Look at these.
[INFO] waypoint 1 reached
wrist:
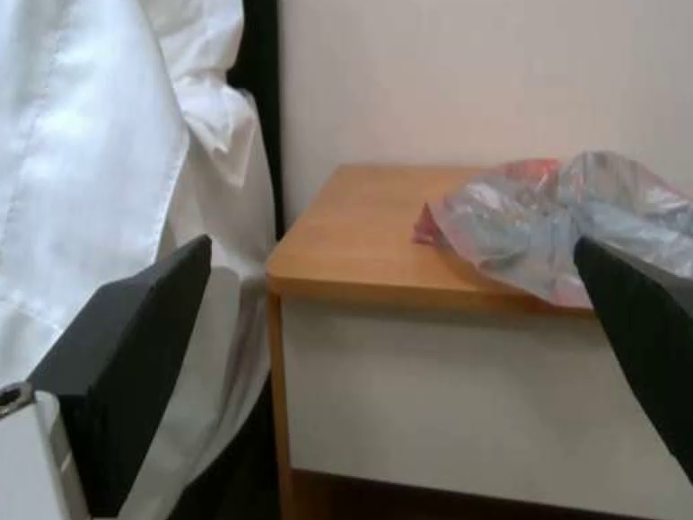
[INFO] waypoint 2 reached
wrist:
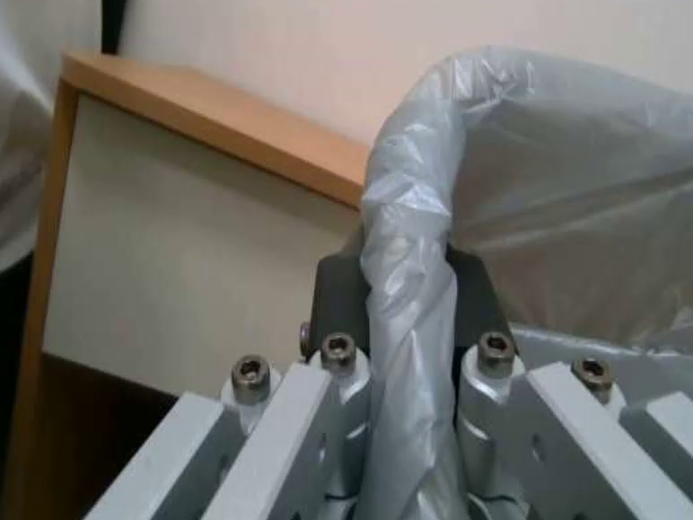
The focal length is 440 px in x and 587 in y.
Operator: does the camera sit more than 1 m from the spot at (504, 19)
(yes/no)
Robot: No.
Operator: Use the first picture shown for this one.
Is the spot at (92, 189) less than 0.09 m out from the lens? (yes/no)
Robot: No.
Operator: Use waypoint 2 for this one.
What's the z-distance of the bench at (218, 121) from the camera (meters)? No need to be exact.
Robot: 0.28 m.
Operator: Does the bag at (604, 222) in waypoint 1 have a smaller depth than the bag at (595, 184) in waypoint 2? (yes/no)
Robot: No.
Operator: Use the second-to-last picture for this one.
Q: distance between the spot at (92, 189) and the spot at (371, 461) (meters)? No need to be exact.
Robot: 0.35 m.
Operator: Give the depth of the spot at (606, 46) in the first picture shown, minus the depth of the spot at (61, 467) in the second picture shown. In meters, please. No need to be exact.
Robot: 0.16 m.
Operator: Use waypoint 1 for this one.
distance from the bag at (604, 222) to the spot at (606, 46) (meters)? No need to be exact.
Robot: 0.31 m.
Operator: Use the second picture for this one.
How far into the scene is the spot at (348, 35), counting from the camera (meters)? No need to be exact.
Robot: 0.60 m.
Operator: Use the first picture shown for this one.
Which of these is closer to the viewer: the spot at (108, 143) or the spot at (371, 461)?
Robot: The spot at (108, 143).
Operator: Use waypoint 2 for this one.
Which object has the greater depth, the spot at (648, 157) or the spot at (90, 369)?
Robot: The spot at (90, 369).
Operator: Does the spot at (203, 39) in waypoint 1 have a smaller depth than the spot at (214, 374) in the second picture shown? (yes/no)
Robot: No.
